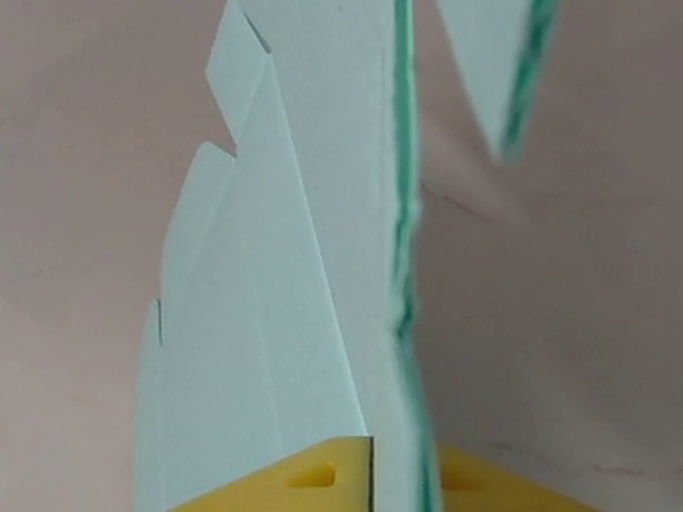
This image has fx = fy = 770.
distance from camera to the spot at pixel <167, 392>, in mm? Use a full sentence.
In camera coordinates, the spot at pixel <167, 392> has a depth of 318 mm.

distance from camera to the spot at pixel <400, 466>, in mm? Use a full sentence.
In camera coordinates, the spot at pixel <400, 466> has a depth of 82 mm.

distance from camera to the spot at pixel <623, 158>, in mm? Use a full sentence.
In camera coordinates, the spot at pixel <623, 158> has a depth of 333 mm.

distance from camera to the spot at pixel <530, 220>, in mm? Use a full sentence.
In camera coordinates, the spot at pixel <530, 220> has a depth of 331 mm.

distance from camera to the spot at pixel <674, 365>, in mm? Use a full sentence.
In camera coordinates, the spot at pixel <674, 365> has a depth of 277 mm.

